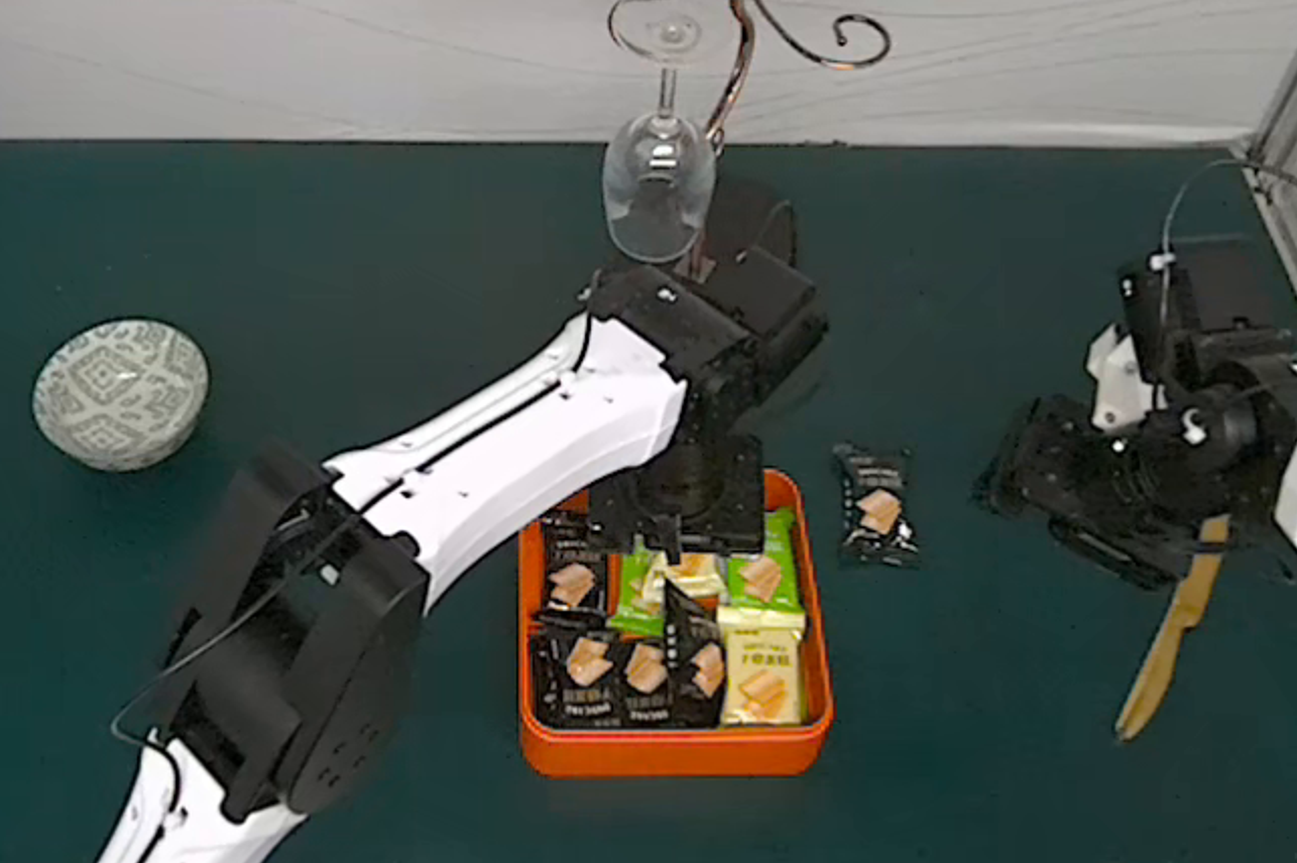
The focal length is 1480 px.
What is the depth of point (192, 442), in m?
1.02
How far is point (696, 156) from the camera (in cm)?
90.9
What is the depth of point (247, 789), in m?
0.58
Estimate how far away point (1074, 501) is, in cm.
77.4
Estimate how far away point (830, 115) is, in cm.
123.7
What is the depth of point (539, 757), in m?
0.90
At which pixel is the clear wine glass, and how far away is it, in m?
(654, 186), 0.914 m
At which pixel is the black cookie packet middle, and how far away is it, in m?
(678, 672), 0.903 m
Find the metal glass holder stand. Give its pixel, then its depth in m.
(721, 299), 0.789 m
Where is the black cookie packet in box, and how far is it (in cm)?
(577, 668), 90.7 cm
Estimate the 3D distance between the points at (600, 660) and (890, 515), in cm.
23.3
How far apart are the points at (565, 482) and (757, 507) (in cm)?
23.2
